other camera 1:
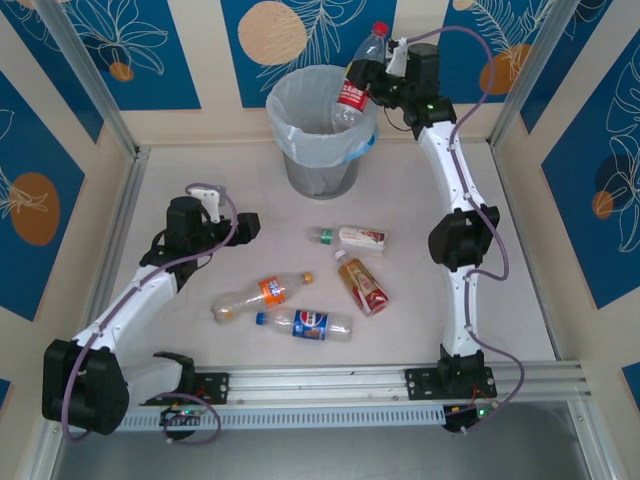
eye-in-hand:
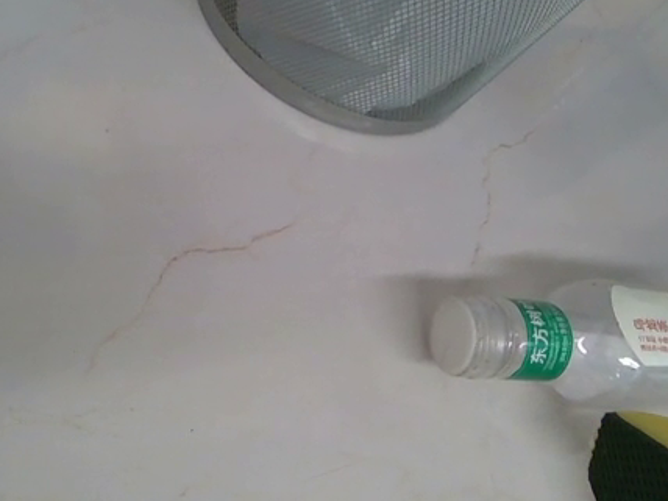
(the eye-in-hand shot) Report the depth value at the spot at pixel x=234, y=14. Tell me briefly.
It's roughly 34.6 cm from the lens.
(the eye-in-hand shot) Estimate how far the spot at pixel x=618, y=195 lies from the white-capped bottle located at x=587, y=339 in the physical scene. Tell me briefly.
~20.0 cm
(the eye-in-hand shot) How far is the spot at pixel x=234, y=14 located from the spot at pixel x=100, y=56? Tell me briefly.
Roughly 8.1 cm in a straight line.
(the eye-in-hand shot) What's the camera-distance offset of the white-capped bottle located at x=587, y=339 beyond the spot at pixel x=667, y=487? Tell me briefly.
Around 22.8 cm deeper.
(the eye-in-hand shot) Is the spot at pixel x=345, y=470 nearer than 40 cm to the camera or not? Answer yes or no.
yes
